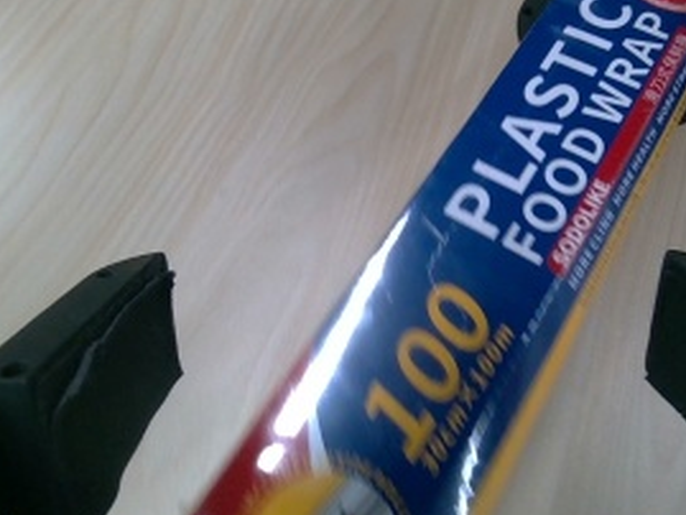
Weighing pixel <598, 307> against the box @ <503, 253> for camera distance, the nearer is the box @ <503, 253>.
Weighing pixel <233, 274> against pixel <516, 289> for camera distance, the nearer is pixel <516, 289>.
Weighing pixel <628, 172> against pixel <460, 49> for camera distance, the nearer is pixel <628, 172>.
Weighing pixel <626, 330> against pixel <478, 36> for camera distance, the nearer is pixel <626, 330>.
